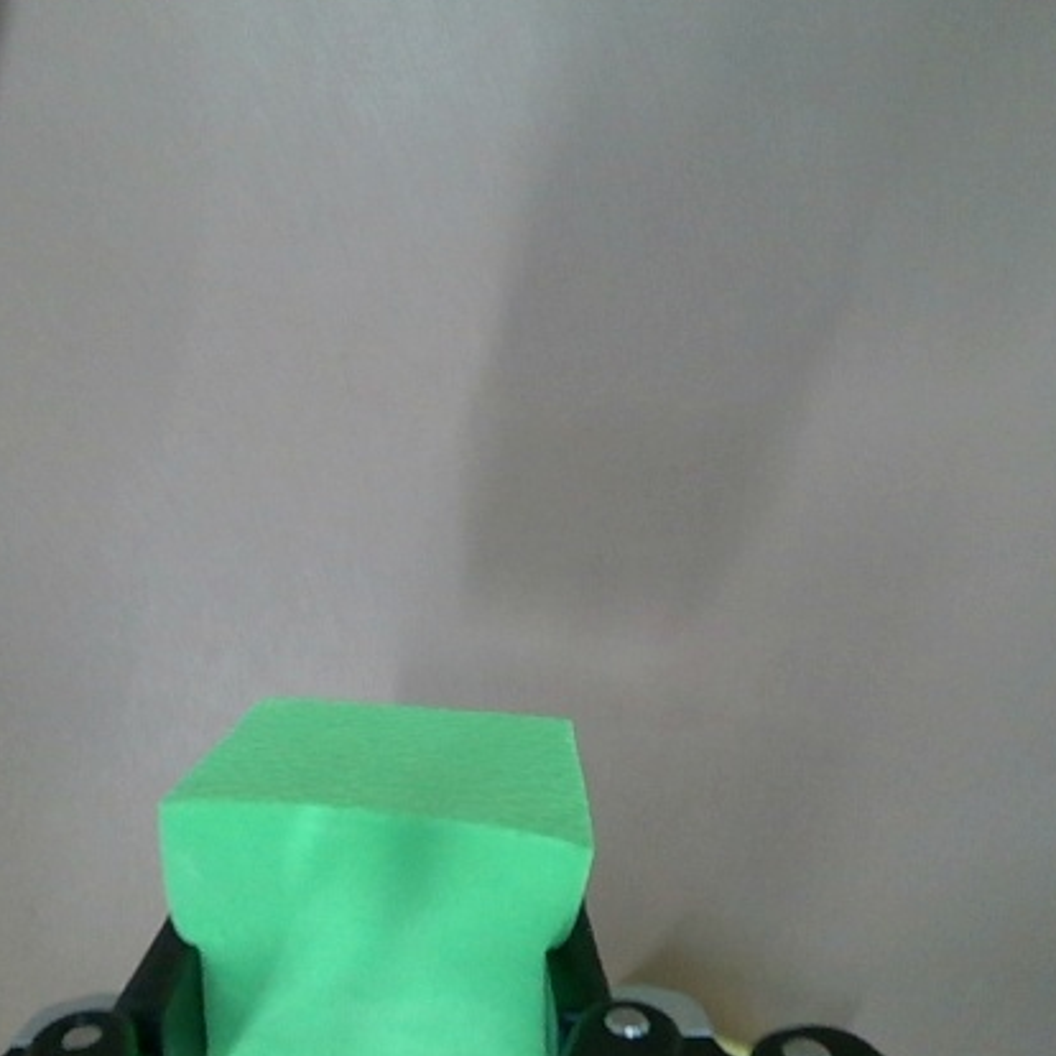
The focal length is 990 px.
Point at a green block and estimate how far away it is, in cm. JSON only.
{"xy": [378, 865], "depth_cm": 13.0}
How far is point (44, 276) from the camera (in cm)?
25.9
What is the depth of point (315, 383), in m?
0.261
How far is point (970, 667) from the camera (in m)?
0.268
